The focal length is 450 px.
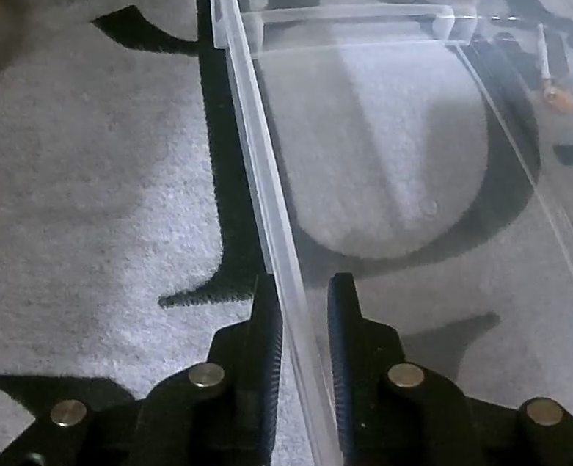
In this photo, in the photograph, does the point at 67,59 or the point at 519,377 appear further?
the point at 67,59

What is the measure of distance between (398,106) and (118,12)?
16.8 cm

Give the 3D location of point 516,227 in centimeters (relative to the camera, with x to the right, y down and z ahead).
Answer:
(10.6, 0.0, 19.0)

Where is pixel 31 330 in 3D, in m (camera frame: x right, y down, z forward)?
(-0.099, 0.041, 0.154)

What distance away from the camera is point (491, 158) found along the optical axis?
0.21m

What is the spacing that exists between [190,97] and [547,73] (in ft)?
0.57

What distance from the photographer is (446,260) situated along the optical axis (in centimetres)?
18.1

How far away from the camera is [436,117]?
8.45 inches

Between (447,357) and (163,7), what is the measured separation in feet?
0.77

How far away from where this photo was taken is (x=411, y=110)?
215 millimetres

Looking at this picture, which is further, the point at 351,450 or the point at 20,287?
the point at 20,287

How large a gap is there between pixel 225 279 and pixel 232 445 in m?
0.11

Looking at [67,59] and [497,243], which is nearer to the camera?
[497,243]

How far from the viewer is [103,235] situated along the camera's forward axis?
0.17m

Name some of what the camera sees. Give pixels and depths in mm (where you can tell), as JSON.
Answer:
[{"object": "clear plastic organizer", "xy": [459, 171]}, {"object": "grey towel", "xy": [70, 171], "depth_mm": 185}]

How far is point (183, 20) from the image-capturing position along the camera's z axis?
23.0cm

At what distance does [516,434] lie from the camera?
0.07 meters

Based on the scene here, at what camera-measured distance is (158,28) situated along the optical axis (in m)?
0.23
